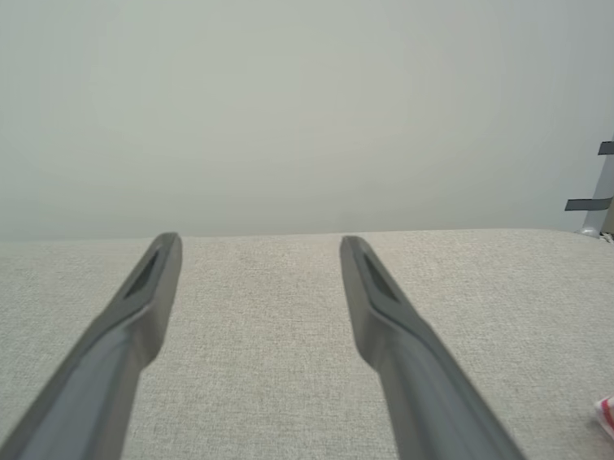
Q: Depth-wise, how much farther is pixel 391,228 than pixel 365,378?
(1) 42 centimeters
(2) 21 centimeters
A: (1) 42 centimeters
Q: does the camera sit more than 22 centimeters from pixel 516,410
(1) No
(2) Yes
A: (2) Yes
Q: When you look at this photo, can you tell me which of the two, pixel 8,403 or pixel 314,267, is positioned farther away from the camera that took it?
(1) pixel 314,267
(2) pixel 8,403
A: (1) pixel 314,267
Q: Range to pixel 567,102?
(1) 59 centimeters
(2) 131 centimeters
A: (1) 59 centimeters
Q: What is the Euclidean distance between pixel 516,410 and pixel 365,378?
(1) 2 centimeters
(2) 5 centimeters
(3) 9 centimeters
A: (3) 9 centimeters
Q: Is pixel 350,193 at less than 200 centimeters from the camera?
(1) No
(2) Yes
A: (2) Yes
